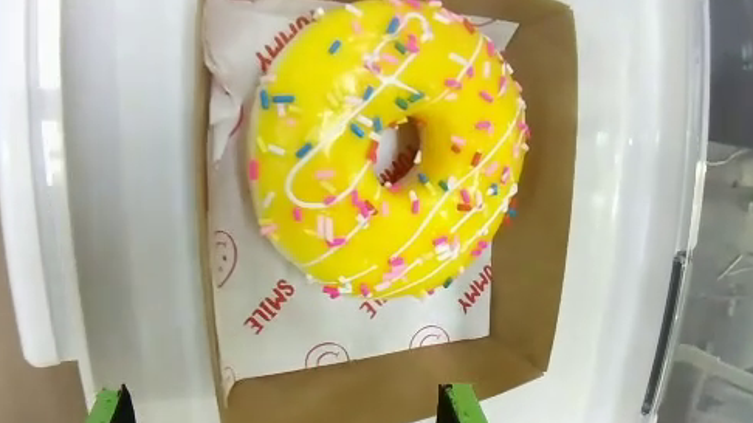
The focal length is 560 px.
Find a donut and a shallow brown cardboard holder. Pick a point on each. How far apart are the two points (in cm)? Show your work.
Donut: pixel (380, 64), depth ~ 14.2 cm
Shallow brown cardboard holder: pixel (278, 412), depth ~ 17.6 cm
Gap in the image plane ~ 10.8 cm
Depth gap = 17.6 - 14.2 = 3.4 cm
Distance = sqrt(gap in the image plane**2 + depth gap**2) = sqrt(10.8**2 + 3.4**2) = 11.3 cm
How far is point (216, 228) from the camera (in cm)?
16.8
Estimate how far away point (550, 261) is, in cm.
19.9
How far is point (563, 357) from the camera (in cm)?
25.6
